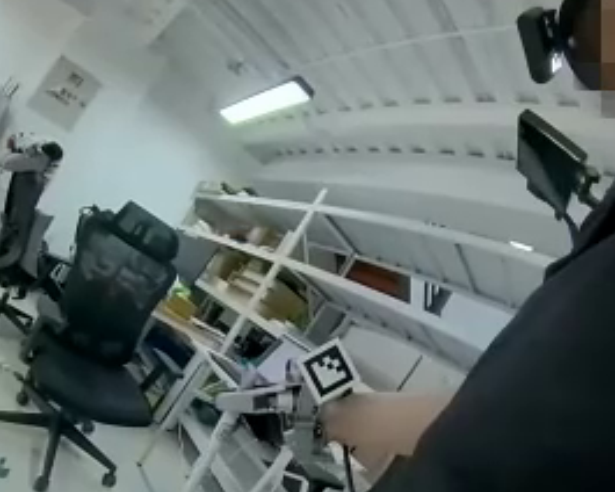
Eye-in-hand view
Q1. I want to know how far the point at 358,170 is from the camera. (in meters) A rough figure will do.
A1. 3.61

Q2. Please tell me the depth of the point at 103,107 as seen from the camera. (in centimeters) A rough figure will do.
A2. 322

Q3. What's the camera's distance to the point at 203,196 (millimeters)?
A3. 3900

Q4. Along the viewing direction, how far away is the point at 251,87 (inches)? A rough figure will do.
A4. 143

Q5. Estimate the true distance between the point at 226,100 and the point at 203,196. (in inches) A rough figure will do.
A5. 47

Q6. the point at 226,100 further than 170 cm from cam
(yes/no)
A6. yes

